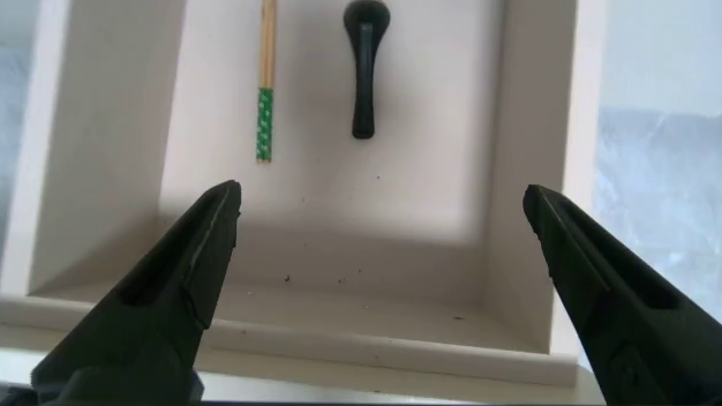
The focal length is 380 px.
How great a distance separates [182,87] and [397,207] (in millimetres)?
244

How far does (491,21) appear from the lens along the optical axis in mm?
362

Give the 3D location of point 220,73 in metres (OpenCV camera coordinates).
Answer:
(-0.139, -0.129, 0.373)

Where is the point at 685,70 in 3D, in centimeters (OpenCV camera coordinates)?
(42.8, -17.4, 49.8)

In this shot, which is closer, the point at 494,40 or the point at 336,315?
the point at 336,315

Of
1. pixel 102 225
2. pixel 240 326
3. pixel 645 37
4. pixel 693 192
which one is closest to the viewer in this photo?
pixel 240 326

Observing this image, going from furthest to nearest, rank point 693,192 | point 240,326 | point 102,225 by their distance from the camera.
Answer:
point 693,192 > point 102,225 > point 240,326

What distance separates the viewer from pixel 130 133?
32.0cm

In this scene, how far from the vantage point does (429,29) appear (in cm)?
36.6

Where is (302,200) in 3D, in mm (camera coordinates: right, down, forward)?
(-57, -3, 367)

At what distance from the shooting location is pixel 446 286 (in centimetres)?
35.9

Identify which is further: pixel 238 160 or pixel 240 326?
pixel 238 160

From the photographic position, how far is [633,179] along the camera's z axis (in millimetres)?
738

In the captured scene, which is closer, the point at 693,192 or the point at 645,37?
the point at 645,37

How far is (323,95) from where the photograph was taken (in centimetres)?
36.9

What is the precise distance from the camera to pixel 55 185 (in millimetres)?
247

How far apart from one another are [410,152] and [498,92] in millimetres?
97

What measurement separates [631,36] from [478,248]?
0.994ft

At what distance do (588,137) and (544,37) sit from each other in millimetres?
87

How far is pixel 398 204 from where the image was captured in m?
0.364

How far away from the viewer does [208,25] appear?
0.375 m

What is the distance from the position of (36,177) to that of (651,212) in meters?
0.932

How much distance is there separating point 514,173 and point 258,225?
236 mm
